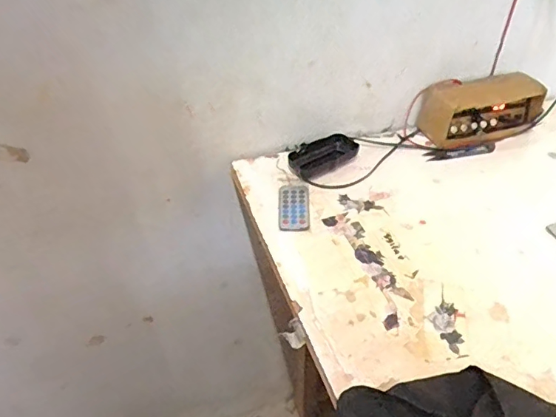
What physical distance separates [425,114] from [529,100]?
16.4cm

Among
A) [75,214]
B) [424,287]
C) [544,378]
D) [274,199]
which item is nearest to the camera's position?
[544,378]

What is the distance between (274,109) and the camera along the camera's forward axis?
0.706 meters

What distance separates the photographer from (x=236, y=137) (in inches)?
28.26

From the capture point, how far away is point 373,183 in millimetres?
686

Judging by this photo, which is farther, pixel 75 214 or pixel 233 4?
pixel 75 214

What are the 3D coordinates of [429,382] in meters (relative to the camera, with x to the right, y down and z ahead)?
(0.133, 0.153, 0.418)

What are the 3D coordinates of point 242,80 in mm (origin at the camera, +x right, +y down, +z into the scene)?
(-49, -177, 665)

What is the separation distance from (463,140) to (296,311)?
15.99 inches

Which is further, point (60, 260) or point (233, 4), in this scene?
point (60, 260)

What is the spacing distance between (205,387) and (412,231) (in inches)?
27.34

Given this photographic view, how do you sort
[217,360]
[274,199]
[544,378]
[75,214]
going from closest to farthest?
[544,378]
[274,199]
[75,214]
[217,360]

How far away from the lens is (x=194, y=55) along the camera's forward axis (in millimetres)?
622

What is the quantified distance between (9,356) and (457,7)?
0.908 m

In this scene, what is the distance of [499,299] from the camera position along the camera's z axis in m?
0.531

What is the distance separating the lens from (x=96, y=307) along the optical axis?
83.3 centimetres

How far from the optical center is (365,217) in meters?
0.636

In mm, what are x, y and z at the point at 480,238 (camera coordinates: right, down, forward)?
(258, 38, 601)

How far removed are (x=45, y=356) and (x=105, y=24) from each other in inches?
23.68

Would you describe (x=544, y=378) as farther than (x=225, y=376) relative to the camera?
No

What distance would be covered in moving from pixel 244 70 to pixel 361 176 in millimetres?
223

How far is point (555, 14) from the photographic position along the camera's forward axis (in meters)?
0.730

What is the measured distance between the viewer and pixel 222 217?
792 millimetres
